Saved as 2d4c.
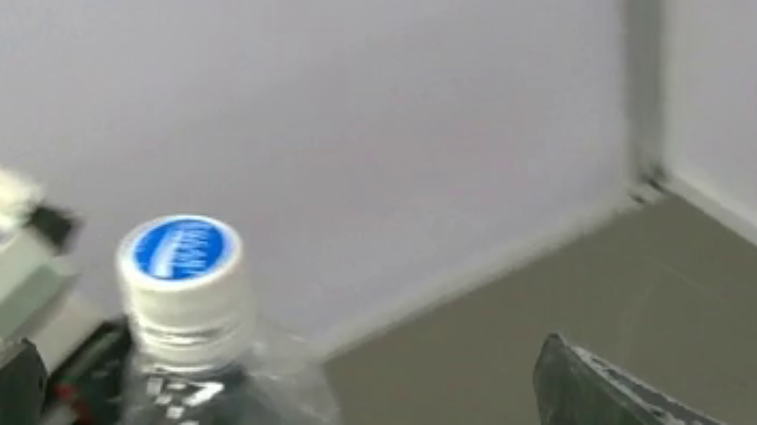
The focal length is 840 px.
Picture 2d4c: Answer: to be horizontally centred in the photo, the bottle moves right.
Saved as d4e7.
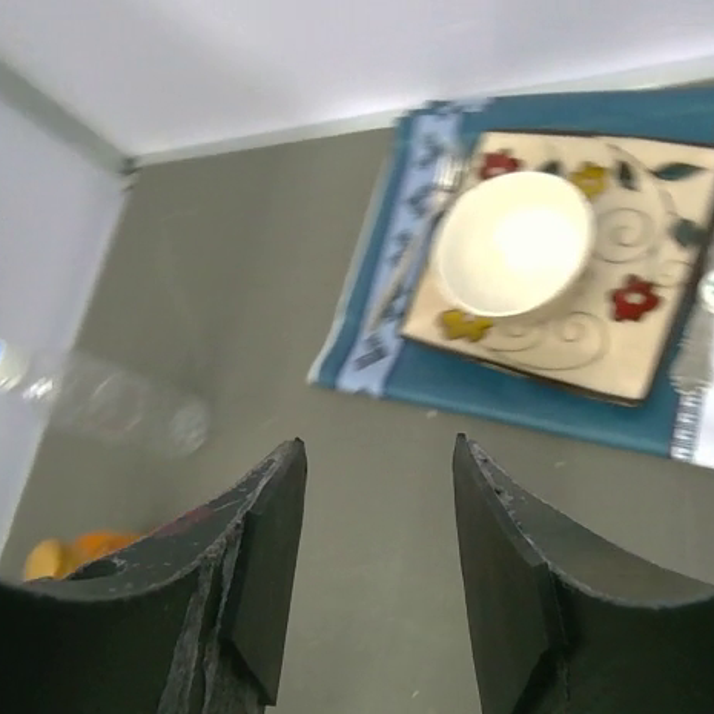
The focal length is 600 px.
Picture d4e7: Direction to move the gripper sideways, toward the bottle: left.
